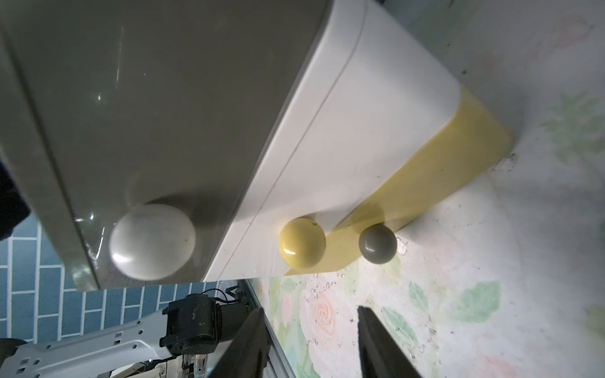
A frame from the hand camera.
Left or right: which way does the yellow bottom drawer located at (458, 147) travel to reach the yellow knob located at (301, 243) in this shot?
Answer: Left.
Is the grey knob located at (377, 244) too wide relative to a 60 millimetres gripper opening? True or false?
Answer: False.
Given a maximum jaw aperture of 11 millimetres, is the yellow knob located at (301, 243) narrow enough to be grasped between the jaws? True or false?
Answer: False.
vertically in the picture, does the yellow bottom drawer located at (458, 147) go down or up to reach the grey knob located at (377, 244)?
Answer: Down.
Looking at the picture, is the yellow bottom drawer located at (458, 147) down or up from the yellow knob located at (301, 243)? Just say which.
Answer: Up.
